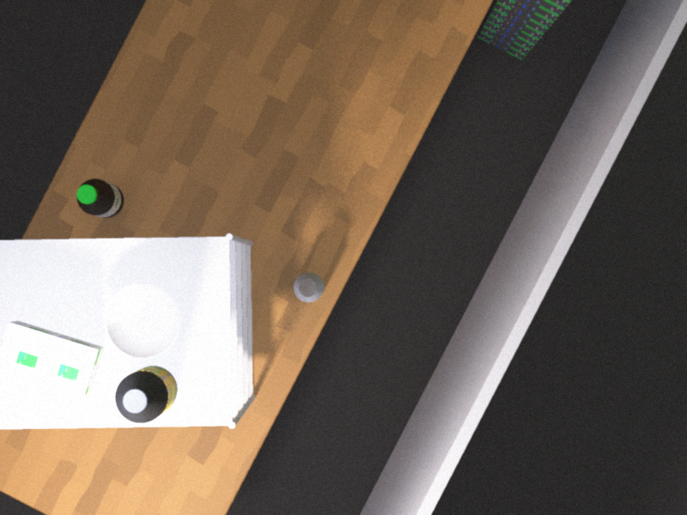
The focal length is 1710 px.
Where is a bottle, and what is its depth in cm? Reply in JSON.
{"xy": [308, 287], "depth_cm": 279.7}
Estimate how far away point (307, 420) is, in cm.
376.7
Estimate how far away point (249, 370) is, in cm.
293.5
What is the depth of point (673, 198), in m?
3.77
